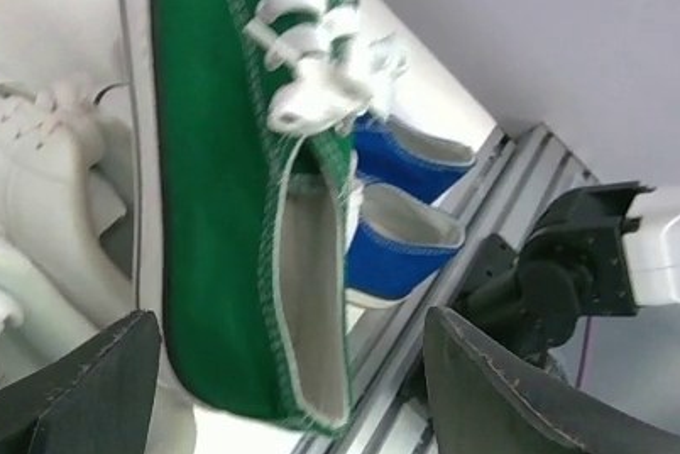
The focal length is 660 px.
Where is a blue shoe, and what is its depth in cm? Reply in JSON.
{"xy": [405, 239], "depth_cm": 45.1}
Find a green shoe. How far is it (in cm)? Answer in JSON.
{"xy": [251, 63], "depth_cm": 20.2}
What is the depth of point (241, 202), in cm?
20.6
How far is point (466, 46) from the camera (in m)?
0.72
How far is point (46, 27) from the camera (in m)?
0.43
